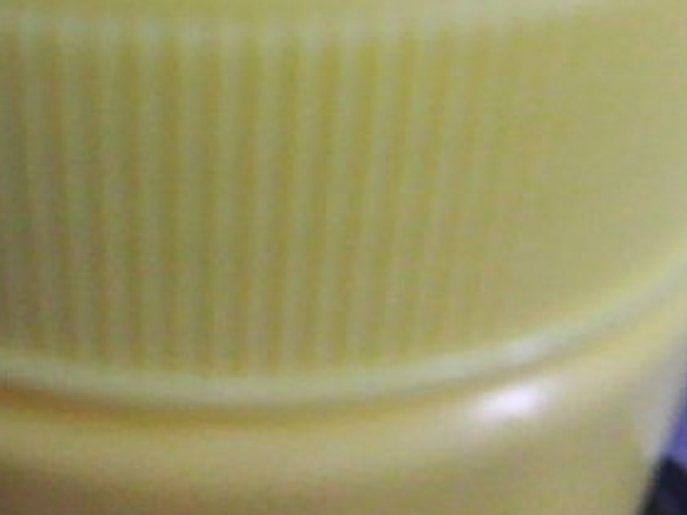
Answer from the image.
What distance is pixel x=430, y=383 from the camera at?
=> 7.5 cm.
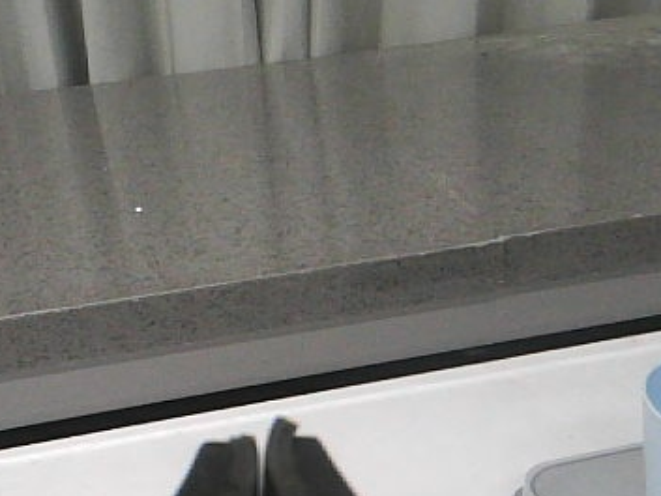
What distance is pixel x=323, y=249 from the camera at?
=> 62.4 cm.
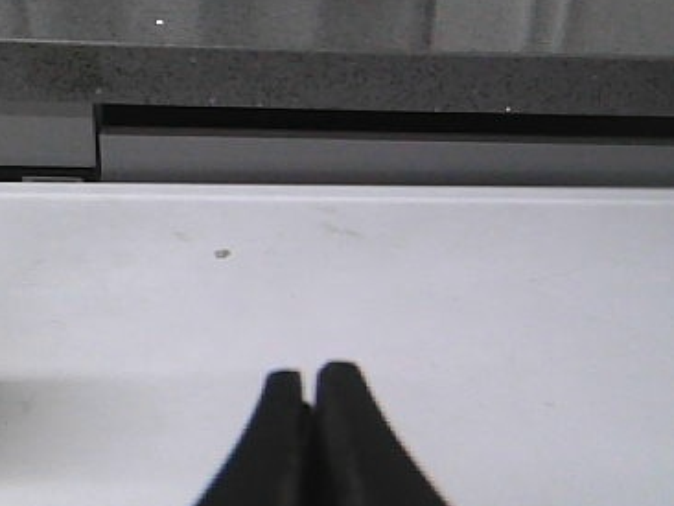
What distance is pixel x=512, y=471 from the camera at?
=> 37.4 cm.
